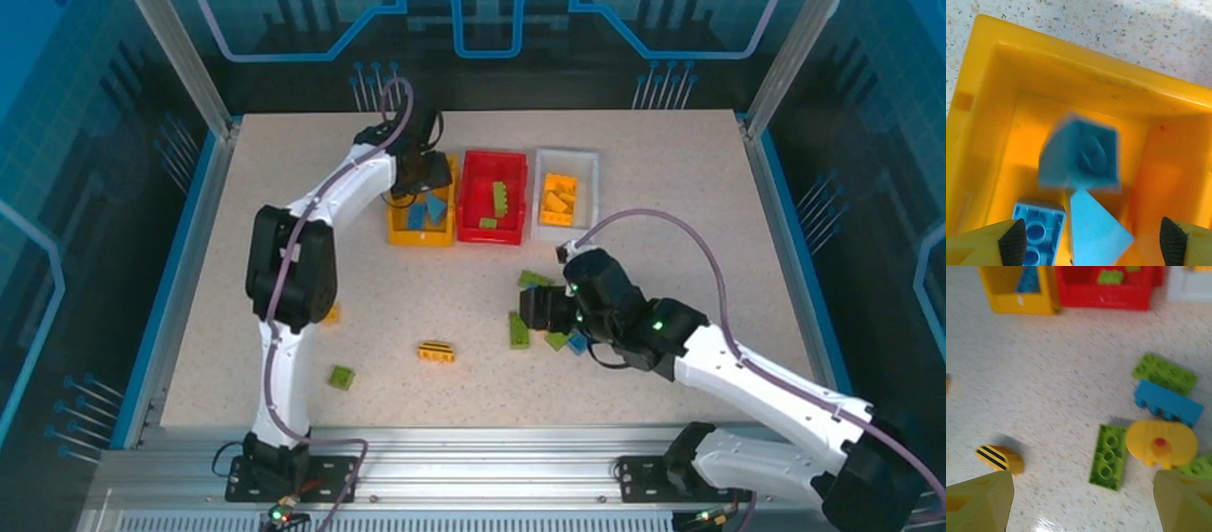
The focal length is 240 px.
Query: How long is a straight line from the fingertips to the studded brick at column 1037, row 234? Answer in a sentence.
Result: The gap is 6.4 cm.
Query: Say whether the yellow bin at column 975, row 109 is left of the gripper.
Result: Yep
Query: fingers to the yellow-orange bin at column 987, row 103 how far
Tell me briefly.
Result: Approximately 6.9 cm.
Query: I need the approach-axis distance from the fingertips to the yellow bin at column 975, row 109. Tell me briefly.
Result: Roughly 1.9 cm ahead of the tips.
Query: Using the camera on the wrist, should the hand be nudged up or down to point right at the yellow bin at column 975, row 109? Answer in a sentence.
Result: Move up in the image.
